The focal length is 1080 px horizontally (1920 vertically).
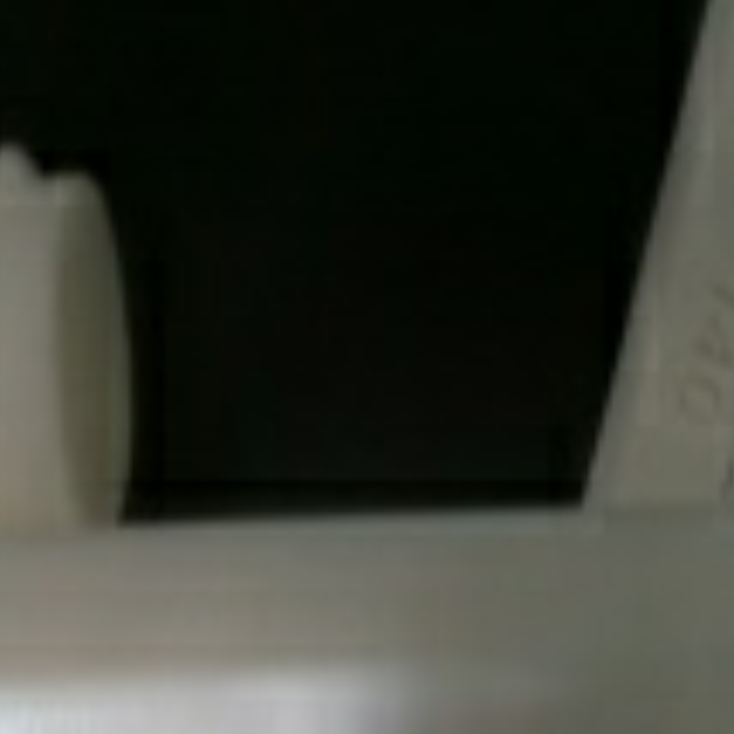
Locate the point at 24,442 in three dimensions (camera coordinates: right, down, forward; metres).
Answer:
(-0.031, 0.004, 0.103)

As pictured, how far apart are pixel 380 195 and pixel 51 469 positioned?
4.5 centimetres

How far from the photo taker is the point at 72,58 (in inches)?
5.20

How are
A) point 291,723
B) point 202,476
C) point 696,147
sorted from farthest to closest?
point 202,476
point 696,147
point 291,723

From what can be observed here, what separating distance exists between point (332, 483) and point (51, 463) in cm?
4.4

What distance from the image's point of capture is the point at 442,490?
0.138 m

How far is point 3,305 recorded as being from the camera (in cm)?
10.3

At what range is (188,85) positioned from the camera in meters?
0.132

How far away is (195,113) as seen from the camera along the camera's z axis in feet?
0.433

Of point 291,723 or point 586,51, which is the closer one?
point 291,723

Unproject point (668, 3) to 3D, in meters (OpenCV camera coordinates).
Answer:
(0.035, -0.024, 0.124)

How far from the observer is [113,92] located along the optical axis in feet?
0.435

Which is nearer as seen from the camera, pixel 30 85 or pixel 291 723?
pixel 291 723

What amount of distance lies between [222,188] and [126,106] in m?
0.012

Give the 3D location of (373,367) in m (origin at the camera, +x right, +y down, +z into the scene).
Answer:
(0.001, 0.000, 0.136)

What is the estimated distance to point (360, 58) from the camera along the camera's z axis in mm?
129

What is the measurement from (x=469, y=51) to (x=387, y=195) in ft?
0.045

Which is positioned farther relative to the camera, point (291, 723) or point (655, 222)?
point (655, 222)

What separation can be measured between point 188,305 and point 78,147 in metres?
0.016

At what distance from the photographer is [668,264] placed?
0.119 m

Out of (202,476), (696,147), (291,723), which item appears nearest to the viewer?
(291,723)

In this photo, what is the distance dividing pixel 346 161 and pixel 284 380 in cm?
1.8

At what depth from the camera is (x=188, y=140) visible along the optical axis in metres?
0.133
